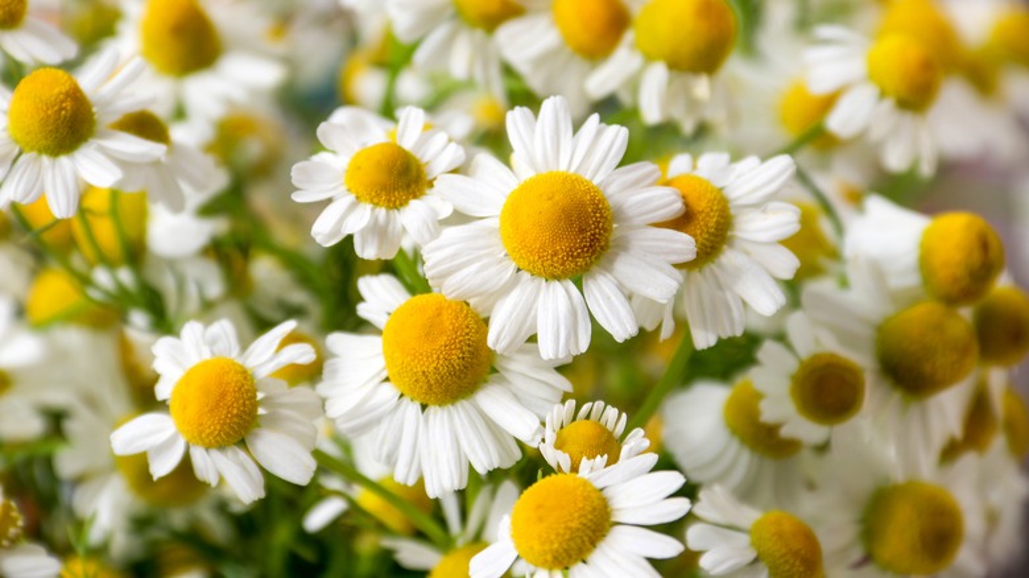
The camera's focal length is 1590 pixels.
<question>how far apart the white daisy flower at pixel (x=560, y=234) and the spot at (x=910, y=275)
No need to be exact.</question>
<answer>Around 5 cm, point to point.</answer>
<question>Distance from the green stem at pixel (x=388, y=498) to the yellow disc floret at pixel (x=556, y=224)? No need to be exact.</question>
<answer>Looks like 3 cm.</answer>
<question>The white daisy flower at pixel (x=560, y=234) is how far from the camera? No need to be exact.</question>
<answer>I'd say 14 cm.</answer>
<question>What's the camera's distance to the yellow disc floret at pixel (x=556, y=224)? No need to be exact.</question>
<answer>14 cm.</answer>
